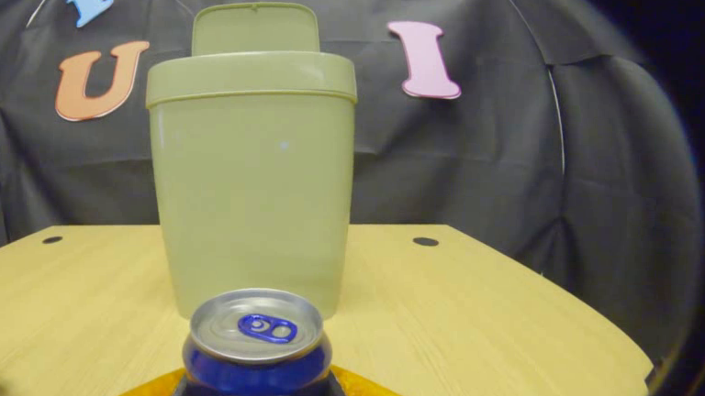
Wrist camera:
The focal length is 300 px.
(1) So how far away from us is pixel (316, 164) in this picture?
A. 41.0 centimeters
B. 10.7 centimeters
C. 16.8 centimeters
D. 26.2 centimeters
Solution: D
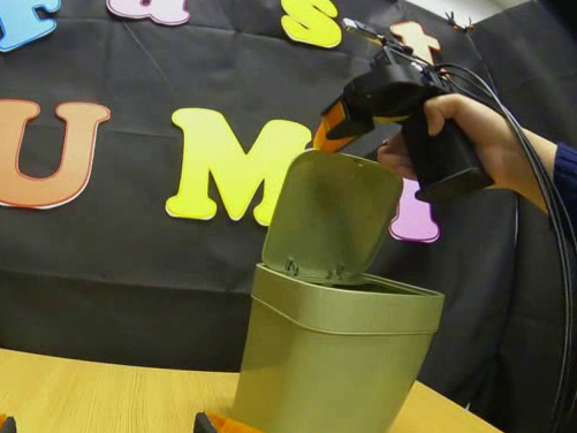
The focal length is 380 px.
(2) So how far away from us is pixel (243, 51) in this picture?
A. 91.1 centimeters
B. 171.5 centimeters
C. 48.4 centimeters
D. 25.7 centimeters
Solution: A
